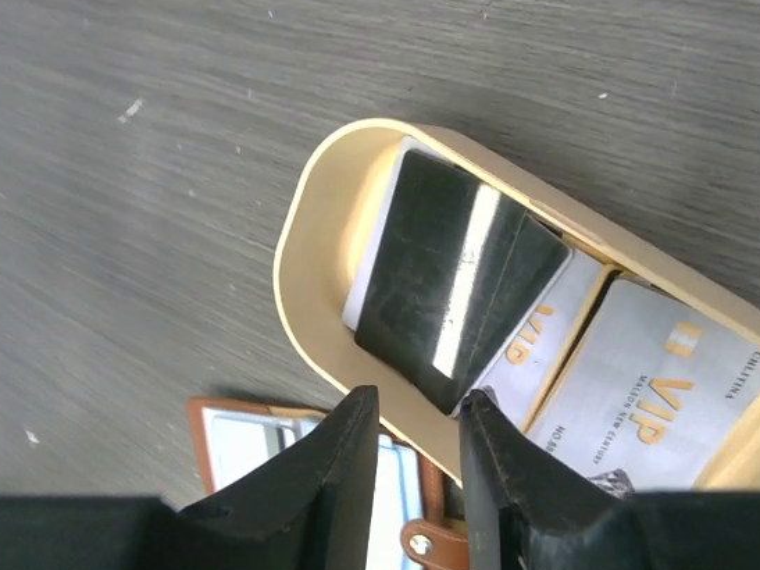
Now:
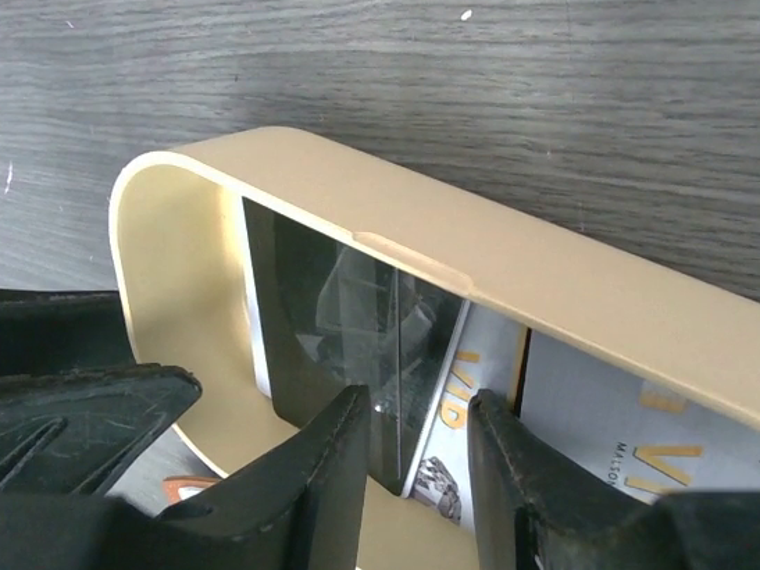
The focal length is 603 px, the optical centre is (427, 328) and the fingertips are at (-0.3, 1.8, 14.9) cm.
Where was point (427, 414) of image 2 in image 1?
[497, 351]
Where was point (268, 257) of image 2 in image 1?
[403, 214]
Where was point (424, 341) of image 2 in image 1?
[517, 293]
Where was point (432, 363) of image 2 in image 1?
[518, 310]
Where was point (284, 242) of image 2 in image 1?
[424, 207]
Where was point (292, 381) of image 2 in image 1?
[377, 320]
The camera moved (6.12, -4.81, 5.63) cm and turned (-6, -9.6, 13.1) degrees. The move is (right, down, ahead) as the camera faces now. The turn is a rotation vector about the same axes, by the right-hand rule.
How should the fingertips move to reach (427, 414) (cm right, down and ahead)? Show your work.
Same point in image 1: (497, 351)
Lens distortion: small
Without the rotation = (497, 351) rotated by (6, 9.6, -13.1) degrees = (598, 259)
Disparity in x = 598 - 427 = 171 px
Pixels from centre = 598 - 427 = 171 px
Depth = (focal length * move right - pixels from centre * move ahead) / disparity = (603 * 6.12 - 171 * 5.63) / 171 = (3690.36 - 962.73) / 171 = 2727.63 / 171 = 16.0 cm
Right of the camera = (x - centre x) * depth / focal length = (427 - 427) * 16.0 / 603 = 0.0 cm
Down from the camera = (y - centre y) * depth / focal length = (414 - 328) * 16.0 / 603 = 2.3 cm
Offset = (right, down, depth) - fingertips = (0.0, 2.3, 16.0) - (-0.3, 1.8, 14.9) = (0.3, 0.5, 1.1) cm
Between the fingers? maybe
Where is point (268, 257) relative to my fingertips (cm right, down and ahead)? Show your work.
Same point in image 1: (403, 214)
Lens distortion: small
Without the rotation = (403, 214) rotated by (6, 9.6, -13.1) degrees = (471, 144)
Disparity in x = 471 - 268 = 203 px
Pixels from centre = 471 - 427 = 44 px
Depth = (focal length * move right - pixels from centre * move ahead) / disparity = (603 * 6.12 - 44 * 5.63) / 203 = (3690.36 - 247.72) / 203 = 3442.64 / 203 = 17.0 cm
Right of the camera = (x - centre x) * depth / focal length = (268 - 427) * 17.0 / 603 = -4.5 cm
Down from the camera = (y - centre y) * depth / focal length = (257 - 328) * 17.0 / 603 = -2.0 cm
Offset = (right, down, depth) - fingertips = (-4.5, -2.0, 17.0) - (-0.3, 1.8, 14.9) = (-4.2, -3.8, 2.1) cm
Between the fingers? no
